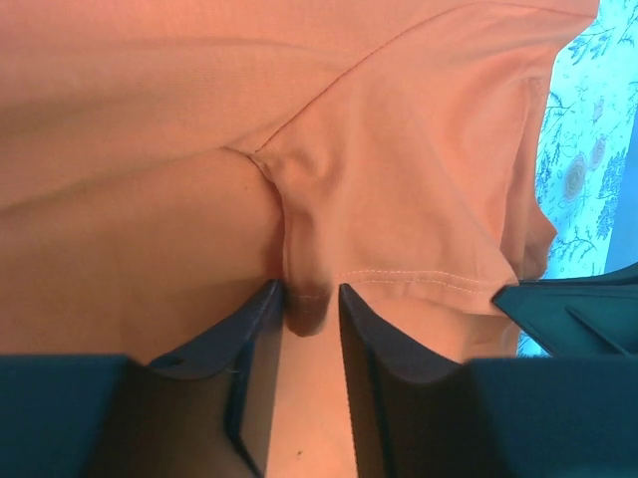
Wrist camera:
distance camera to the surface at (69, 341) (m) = 0.111
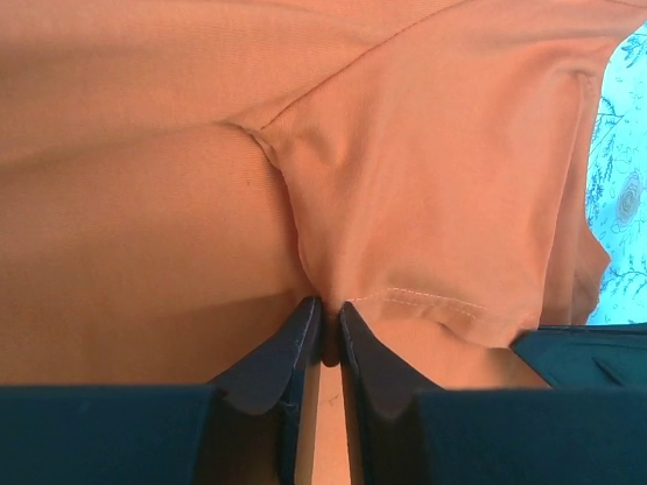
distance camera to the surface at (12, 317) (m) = 0.102
